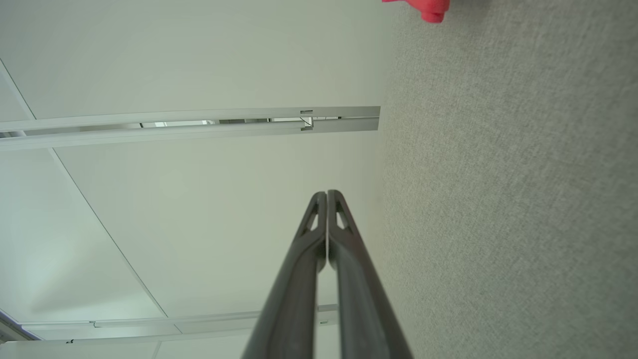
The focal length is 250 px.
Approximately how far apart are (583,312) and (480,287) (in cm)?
6.8

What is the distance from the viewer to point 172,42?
0.603 metres

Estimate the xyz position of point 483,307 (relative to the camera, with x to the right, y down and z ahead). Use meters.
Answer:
(0.121, 0.095, 0.174)

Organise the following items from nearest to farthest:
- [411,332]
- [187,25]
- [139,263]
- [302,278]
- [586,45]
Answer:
[302,278], [586,45], [411,332], [187,25], [139,263]

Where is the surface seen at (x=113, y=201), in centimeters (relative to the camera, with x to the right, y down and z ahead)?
(-70.2, 8.3, 82.8)

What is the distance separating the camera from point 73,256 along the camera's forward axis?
933mm

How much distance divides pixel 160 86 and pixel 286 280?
0.771 metres

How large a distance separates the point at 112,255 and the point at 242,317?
2.163 feet

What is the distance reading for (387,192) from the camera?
13.90 inches

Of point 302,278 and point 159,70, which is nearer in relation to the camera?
point 302,278

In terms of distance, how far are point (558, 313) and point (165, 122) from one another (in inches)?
33.18

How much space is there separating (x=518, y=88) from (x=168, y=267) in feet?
3.993

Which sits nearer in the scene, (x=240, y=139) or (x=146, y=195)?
(x=240, y=139)

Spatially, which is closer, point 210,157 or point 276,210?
point 210,157

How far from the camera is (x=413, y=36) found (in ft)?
0.872

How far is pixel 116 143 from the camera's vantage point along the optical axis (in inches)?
28.41

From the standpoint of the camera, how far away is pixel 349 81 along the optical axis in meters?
0.673

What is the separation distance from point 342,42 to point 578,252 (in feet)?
2.086

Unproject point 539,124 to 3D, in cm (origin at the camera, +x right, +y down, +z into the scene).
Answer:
(11.9, -2.8, 12.8)

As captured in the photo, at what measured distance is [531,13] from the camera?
0.126m

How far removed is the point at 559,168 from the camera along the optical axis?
0.389 feet

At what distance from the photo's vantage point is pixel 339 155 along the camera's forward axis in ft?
2.621

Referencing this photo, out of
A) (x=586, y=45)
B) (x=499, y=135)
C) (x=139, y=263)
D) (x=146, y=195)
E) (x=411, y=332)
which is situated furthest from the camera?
(x=139, y=263)
